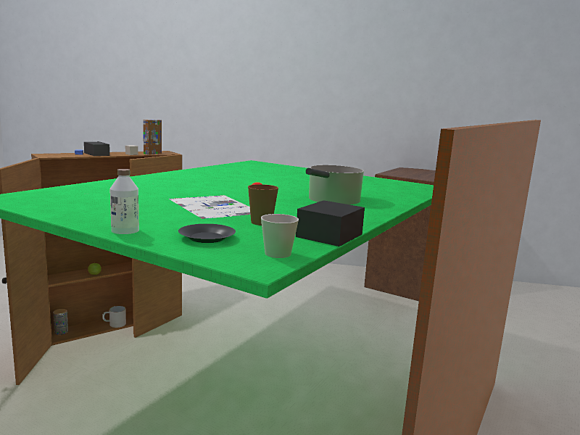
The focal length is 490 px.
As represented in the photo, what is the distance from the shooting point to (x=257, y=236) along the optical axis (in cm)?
129.0

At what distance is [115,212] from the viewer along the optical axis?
4.044ft

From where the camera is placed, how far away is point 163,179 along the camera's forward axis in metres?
2.042

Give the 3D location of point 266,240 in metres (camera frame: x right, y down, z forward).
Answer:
(-0.054, 0.053, 1.125)

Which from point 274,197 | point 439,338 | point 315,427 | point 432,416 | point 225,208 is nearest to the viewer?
point 439,338

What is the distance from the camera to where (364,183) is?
7.348 feet

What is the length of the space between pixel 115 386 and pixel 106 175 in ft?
3.519

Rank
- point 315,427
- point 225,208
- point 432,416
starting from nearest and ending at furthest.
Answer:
point 432,416 → point 225,208 → point 315,427

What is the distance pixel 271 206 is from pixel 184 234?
282 millimetres

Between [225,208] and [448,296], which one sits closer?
[448,296]

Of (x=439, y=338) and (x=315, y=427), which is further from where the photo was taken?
(x=315, y=427)

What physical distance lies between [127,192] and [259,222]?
374 millimetres

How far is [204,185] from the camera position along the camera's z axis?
6.401ft

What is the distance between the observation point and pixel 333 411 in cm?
204.6

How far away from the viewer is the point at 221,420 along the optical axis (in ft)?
6.387

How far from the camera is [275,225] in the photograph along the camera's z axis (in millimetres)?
1098

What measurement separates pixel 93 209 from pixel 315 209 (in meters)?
0.685

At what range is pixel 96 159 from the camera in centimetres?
251.4

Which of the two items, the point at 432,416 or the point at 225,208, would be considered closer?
the point at 432,416

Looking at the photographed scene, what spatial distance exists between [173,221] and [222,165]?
117.2cm

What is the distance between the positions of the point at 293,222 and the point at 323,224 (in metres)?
0.164

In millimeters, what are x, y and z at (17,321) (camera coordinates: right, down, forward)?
(-1152, 439, 2056)

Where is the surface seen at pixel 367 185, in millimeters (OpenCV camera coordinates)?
(346, -145, 2186)
